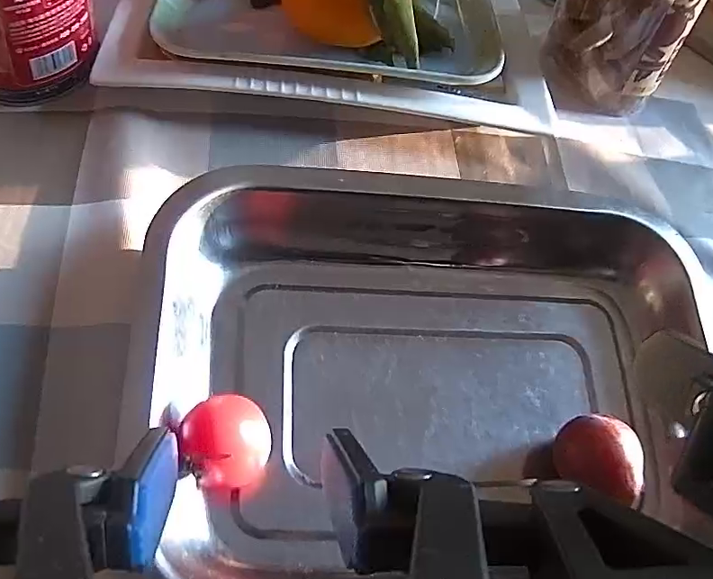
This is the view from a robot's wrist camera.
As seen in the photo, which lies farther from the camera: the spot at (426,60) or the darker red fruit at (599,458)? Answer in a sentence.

Measured from the camera, the farther of the spot at (426,60) and the darker red fruit at (599,458) is the spot at (426,60).

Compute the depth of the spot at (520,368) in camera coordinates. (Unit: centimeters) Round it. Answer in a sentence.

The distance between the camera and the spot at (520,368) comes out to 29 centimetres.

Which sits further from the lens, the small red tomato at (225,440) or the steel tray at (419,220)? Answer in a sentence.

Of the two, the steel tray at (419,220) and the small red tomato at (225,440), the farther is the steel tray.

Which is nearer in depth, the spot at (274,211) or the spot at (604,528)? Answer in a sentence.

When the spot at (274,211) and the spot at (604,528) are compared by distance to the camera, the closer is the spot at (604,528).

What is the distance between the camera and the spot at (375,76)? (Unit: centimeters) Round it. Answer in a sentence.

The spot at (375,76) appears at a camera distance of 33 centimetres.

